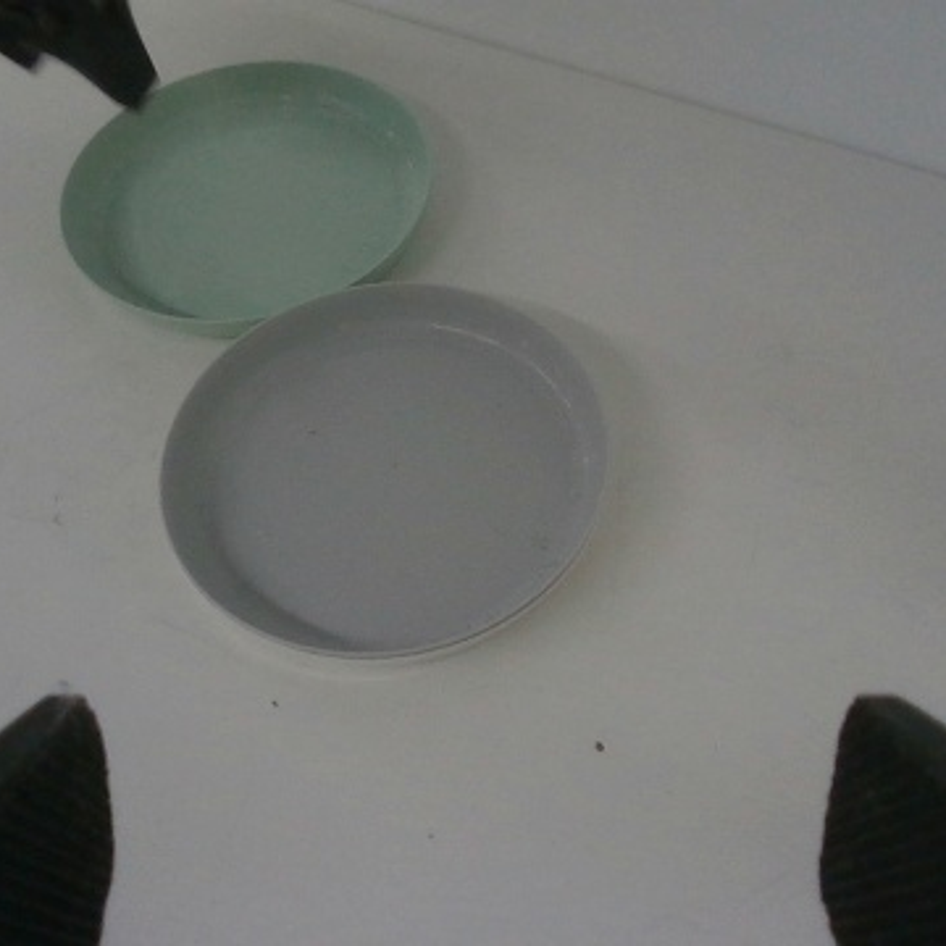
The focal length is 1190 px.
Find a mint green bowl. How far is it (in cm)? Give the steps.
Position in the image: (243, 198)
Edge pixels: (76, 259), (415, 124)
Apparent size = √((415 − 76)² + (259 − 124)²) = 365 px
Physical size ≈ 18.2 cm
Distance = focal length × physical size / apparent size = 1190 × 18.2 / 365 = 59.3 cm
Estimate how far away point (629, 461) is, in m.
0.501
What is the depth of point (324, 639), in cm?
45.8
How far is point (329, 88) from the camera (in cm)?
62.4
